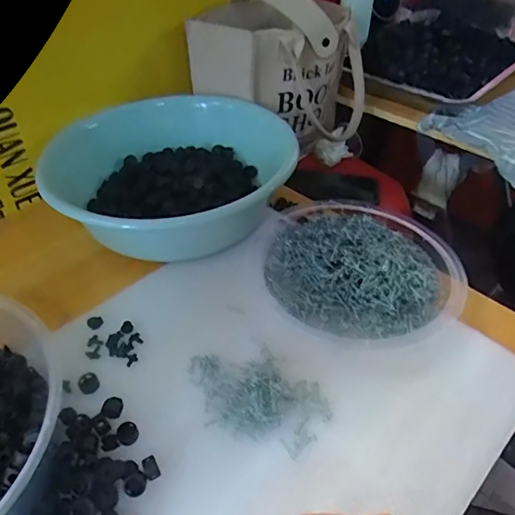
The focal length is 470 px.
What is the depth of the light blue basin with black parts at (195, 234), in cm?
58.2
